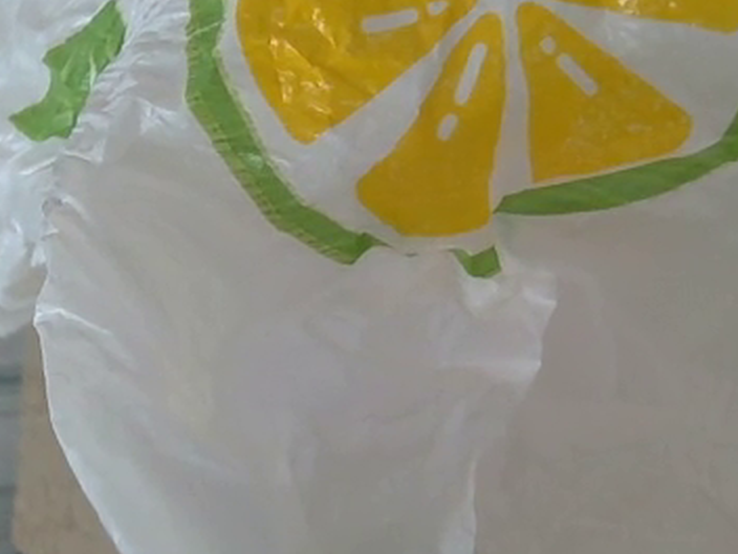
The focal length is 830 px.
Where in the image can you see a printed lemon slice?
(523, 15)

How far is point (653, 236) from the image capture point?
0.863 ft

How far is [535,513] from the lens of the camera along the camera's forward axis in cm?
28.1

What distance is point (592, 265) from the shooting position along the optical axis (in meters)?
0.269

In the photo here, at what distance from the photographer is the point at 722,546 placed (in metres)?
0.246

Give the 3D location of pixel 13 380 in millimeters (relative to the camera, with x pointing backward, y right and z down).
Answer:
(-792, -334, 99)

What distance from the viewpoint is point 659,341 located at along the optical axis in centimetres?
26.5

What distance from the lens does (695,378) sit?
0.845 ft

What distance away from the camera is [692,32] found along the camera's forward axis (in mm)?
238

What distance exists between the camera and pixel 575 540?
274mm
